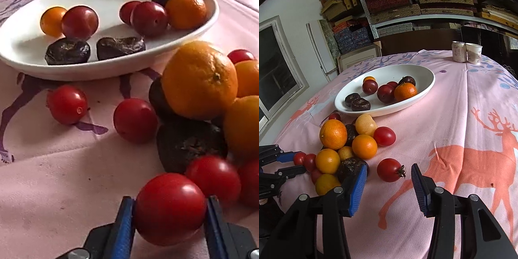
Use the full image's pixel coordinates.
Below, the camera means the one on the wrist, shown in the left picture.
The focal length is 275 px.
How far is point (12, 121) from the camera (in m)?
0.210
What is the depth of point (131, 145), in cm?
18.9
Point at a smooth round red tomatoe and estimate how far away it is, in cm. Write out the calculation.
Location: (169, 207)
Edges: (142, 237), (195, 184)
Apparent size = √((195 − 142)² + (237 − 184)²) = 75 px
Physical size ≈ 3.2 cm
Depth = focal length × physical size ÷ apparent size = 275 × 3.2 ÷ 75 = 11.7 cm
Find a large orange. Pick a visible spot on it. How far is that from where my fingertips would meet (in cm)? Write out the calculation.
Where the fingertips would meet: at (168, 208), depth ≈ 13.1 cm
Large orange: at (199, 80), depth ≈ 15.0 cm
Forward = object depth − fingertip depth = 15.0 − 13.1 = 1.9 cm
Right of the fingertips ≈ 1.8 cm
Down from the fingertips ≈ -6.7 cm
Distance = √(forward² + right² + down²) = √(1.9² + 1.8² + (-6.7)²) = 7.2 cm
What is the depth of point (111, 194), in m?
0.163
